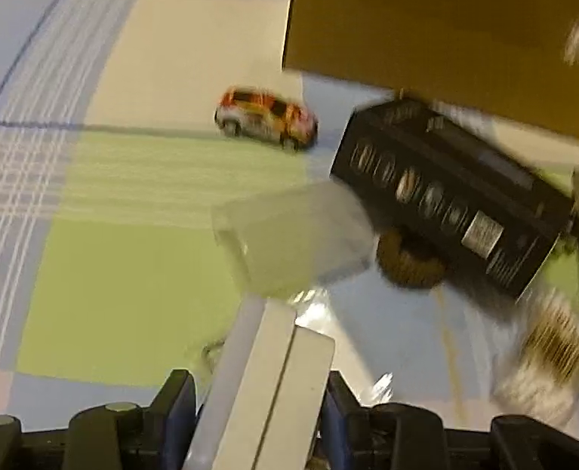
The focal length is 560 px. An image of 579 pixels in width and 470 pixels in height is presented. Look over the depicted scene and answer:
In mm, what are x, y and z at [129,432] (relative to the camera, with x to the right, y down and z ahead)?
(-30, 38, 99)

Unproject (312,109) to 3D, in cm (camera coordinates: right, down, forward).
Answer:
(1.6, -8.6, 37.9)

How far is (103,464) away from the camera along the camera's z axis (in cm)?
7.9

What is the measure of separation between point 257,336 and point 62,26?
14.95 inches

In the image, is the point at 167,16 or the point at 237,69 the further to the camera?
the point at 167,16

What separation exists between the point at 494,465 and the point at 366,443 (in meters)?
0.025

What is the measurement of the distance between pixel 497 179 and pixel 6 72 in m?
0.338

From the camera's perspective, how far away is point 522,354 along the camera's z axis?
0.844 ft

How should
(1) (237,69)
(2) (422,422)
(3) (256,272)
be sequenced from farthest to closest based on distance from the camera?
(1) (237,69)
(3) (256,272)
(2) (422,422)

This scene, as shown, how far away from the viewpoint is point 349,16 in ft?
1.157

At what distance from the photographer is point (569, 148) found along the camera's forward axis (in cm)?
39.9

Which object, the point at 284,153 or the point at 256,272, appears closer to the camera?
the point at 256,272

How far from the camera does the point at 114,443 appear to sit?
3.41 inches

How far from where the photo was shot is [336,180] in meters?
0.312

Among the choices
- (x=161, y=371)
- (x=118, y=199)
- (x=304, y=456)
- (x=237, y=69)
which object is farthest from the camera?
(x=237, y=69)

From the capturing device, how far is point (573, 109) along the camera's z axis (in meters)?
0.382

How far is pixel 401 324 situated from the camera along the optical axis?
28.6cm

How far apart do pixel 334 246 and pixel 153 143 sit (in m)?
0.134

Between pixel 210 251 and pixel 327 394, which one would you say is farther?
pixel 210 251

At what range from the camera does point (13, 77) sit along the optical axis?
1.187 ft

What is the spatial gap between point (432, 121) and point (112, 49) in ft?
0.788

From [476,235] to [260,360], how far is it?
0.183 m

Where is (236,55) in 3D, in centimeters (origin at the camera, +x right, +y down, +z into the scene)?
(-3.8, -13.4, 40.5)
